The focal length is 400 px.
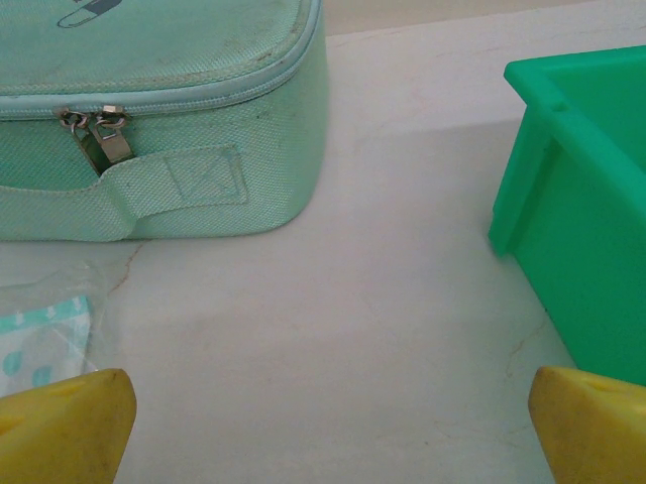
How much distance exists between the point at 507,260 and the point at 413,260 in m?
0.045

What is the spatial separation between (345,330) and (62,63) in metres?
0.171

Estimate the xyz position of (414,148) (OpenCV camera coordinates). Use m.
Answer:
(0.058, -0.059, 0.253)

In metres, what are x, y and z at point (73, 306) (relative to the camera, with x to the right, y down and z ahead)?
(-0.119, 0.031, 0.188)

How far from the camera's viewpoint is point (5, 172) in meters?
0.178

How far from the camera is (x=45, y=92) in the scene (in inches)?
6.06

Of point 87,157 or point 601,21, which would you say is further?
point 601,21

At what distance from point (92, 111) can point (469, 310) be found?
176 millimetres

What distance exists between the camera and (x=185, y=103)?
0.153 meters

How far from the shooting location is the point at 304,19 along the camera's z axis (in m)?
0.185

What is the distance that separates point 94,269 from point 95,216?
0.041 m

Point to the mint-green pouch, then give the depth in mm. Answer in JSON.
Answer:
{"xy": [152, 122], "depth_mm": 158}

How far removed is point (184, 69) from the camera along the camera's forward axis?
15.4cm

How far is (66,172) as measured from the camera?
176 millimetres

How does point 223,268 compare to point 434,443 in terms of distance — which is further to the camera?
point 223,268

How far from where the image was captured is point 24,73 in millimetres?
167

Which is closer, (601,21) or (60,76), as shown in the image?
(60,76)

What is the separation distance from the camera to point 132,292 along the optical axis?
19.5cm
